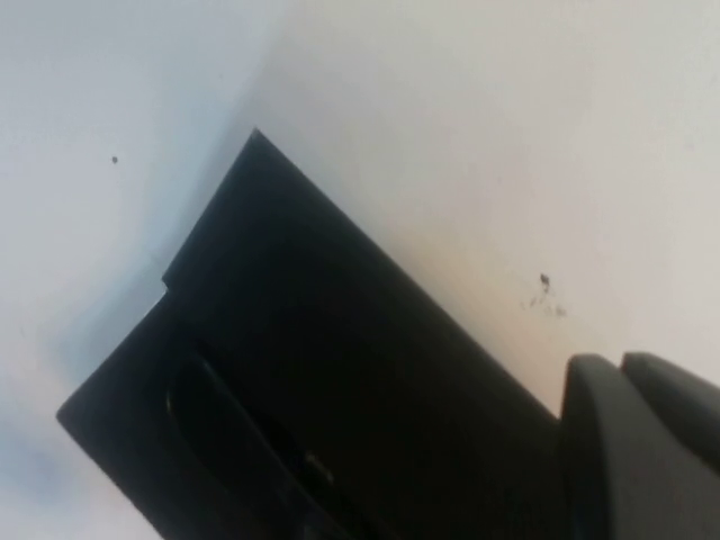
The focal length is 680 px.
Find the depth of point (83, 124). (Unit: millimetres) about 361 millimetres
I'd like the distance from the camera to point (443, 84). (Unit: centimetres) about 31.2 centimetres
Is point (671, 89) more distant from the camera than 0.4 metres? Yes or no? no
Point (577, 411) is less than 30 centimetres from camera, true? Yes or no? yes
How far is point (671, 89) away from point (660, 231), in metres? about 0.059 metres
